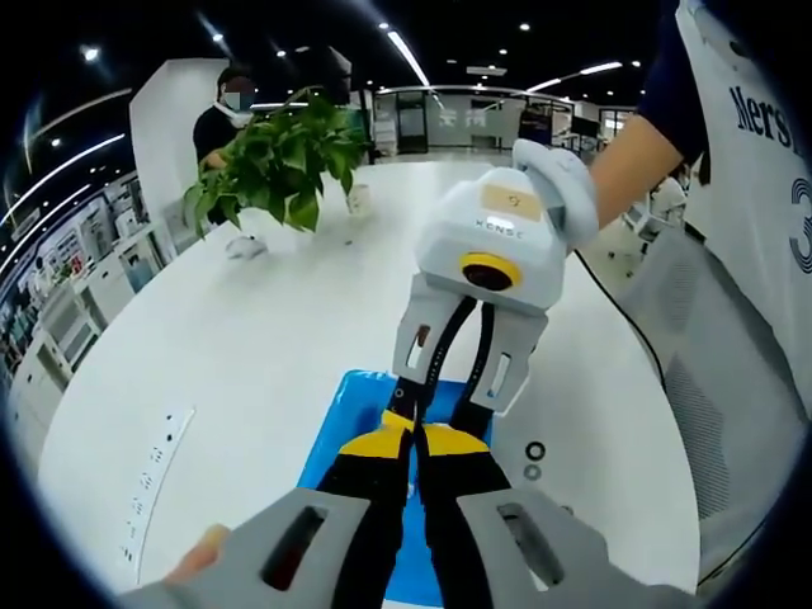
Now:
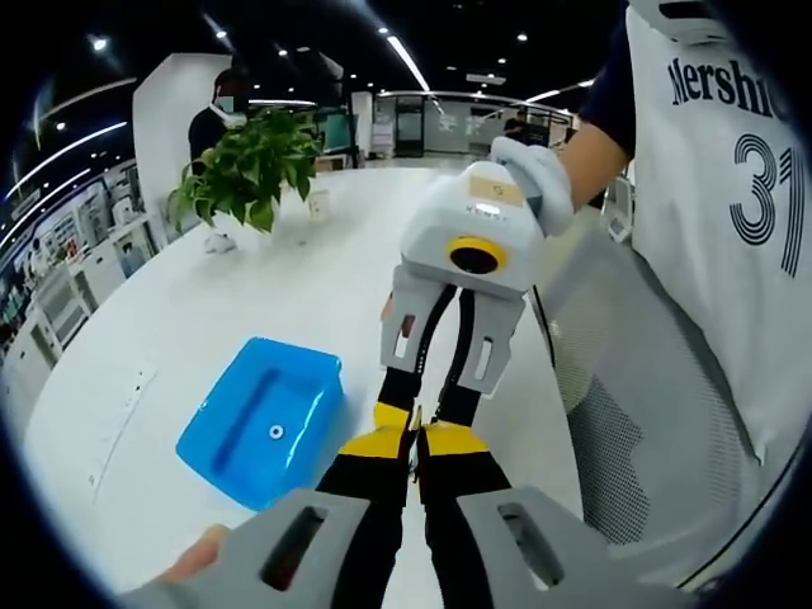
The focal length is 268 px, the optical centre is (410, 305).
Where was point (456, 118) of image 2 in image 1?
[456, 112]
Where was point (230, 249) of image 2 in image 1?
[259, 253]
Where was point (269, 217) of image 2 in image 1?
[314, 212]
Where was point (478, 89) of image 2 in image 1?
[479, 81]
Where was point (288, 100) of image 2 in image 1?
[287, 103]
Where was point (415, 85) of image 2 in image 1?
[415, 80]
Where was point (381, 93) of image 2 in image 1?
[380, 90]
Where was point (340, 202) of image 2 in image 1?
[372, 197]
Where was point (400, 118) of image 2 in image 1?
[401, 114]
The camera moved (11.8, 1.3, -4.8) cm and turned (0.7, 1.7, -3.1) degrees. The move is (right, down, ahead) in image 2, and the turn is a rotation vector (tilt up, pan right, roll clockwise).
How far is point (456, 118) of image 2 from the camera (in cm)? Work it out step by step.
In image 1: (456, 112)
Lens distortion: too large to triangulate
Depth by eye ≈ 490.0 cm
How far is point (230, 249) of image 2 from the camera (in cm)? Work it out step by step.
In image 1: (259, 253)
Lens distortion: too large to triangulate
Depth by eye ≈ 59.8 cm
